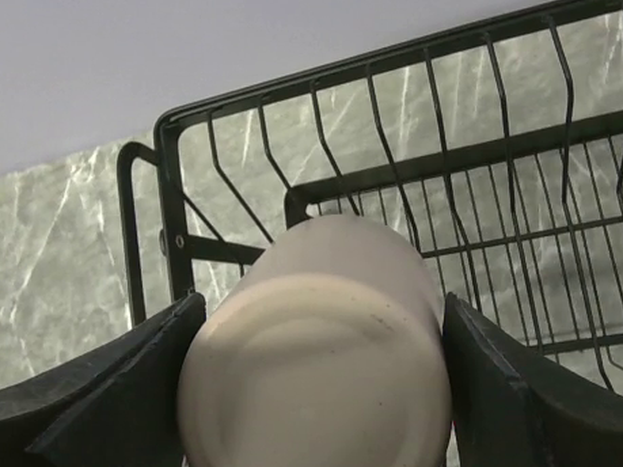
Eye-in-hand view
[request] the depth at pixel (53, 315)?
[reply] 55.4 cm.
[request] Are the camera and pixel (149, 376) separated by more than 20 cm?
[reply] No.
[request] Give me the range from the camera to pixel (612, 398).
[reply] 7.8 cm.
